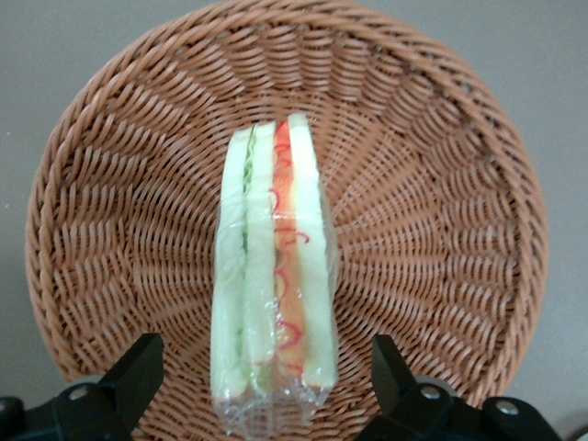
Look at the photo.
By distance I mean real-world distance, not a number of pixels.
The segment joining point (x=375, y=117) and point (x=50, y=359) has a length of 29.5 cm.
The z-distance from the camera to point (x=50, y=359) is 26.7 cm.
Point (x=278, y=242) is at a depth of 15.6 cm.
Looking through the camera, point (x=119, y=84) is about 18.6 cm away.
Between point (x=128, y=92) and point (x=412, y=363), the object deeper in the scene is point (x=412, y=363).
